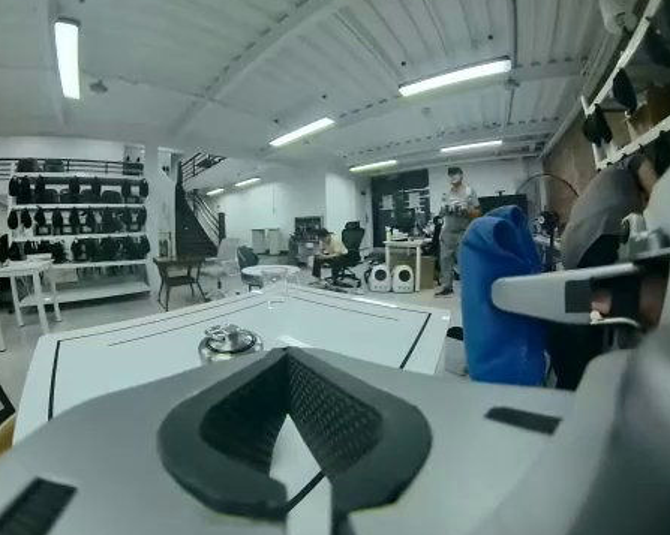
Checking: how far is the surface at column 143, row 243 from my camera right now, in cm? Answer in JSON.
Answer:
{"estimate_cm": 242}
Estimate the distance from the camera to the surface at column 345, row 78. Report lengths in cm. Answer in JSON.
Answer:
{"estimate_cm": 218}
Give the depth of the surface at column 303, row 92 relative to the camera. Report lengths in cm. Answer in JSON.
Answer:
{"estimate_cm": 237}
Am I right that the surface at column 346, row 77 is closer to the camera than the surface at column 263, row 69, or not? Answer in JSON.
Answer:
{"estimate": false}
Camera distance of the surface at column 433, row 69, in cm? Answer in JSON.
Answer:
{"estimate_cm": 202}
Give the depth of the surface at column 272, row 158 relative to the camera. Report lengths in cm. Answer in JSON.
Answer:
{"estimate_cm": 425}
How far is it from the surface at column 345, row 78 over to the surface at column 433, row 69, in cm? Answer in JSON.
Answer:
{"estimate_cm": 106}
